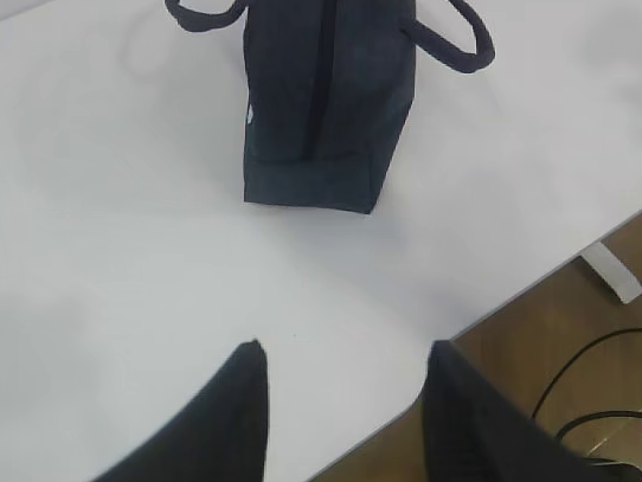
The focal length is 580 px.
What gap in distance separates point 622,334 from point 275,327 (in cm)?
111.5

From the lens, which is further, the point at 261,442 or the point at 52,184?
the point at 52,184

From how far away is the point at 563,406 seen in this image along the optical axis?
50.15 inches

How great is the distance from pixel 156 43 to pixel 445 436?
0.672 m

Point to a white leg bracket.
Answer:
(614,272)

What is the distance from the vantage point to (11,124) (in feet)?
2.057

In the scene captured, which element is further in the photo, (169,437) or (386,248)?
(386,248)

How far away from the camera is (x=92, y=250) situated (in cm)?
55.4

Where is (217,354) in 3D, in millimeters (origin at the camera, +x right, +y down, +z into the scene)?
(-89, 98, 507)

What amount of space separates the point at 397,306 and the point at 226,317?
0.153 meters

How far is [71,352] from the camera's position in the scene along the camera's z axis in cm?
50.9

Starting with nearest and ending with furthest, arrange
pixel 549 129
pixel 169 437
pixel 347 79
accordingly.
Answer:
pixel 169 437 < pixel 347 79 < pixel 549 129

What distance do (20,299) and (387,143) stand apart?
1.167ft

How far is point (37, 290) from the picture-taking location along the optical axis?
536 mm

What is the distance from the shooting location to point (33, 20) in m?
0.702

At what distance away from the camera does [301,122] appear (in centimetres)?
44.9

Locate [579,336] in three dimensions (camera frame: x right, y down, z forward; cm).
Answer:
(59.6, 22.1, 134.0)

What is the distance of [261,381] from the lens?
0.350 ft
